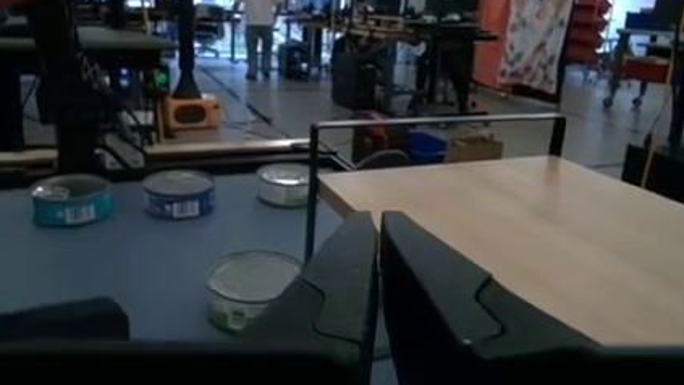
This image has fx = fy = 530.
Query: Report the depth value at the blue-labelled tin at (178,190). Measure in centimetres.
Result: About 61.2 centimetres from the camera.
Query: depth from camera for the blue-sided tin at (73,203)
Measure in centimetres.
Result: Maybe 56.9 centimetres.
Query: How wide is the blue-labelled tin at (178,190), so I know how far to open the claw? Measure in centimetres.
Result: 7.9 centimetres
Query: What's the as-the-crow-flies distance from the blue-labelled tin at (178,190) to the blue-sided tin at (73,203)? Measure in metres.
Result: Close to 0.112 metres.
